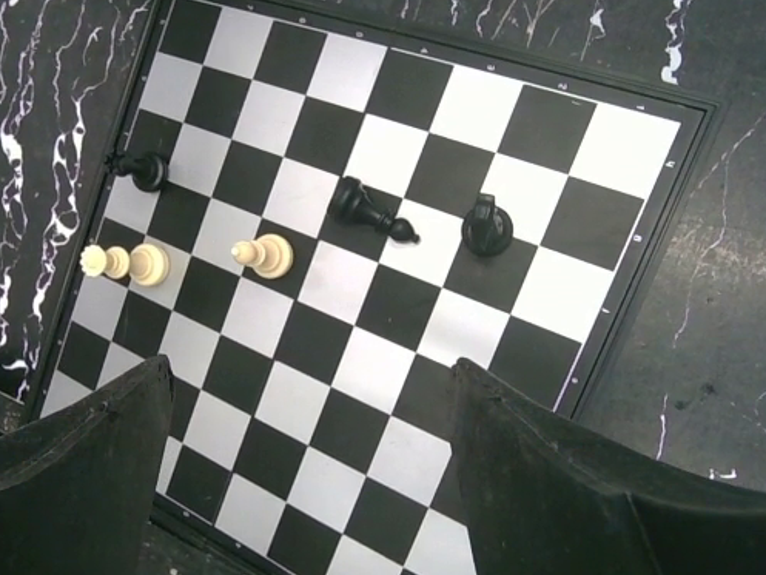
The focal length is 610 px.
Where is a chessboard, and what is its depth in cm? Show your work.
Pixel: (309, 453)
Edges: (89, 235), (590, 387)
Span in the image = √((590 − 89)² + (387 − 235)²) = 524 px
Real span ≈ 30.3 cm
Depth = focal length × real span ÷ span in the image = 610 × 30.3 ÷ 524 = 35.3 cm
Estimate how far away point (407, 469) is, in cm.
31.2
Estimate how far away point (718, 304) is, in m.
0.278
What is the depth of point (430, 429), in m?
0.308
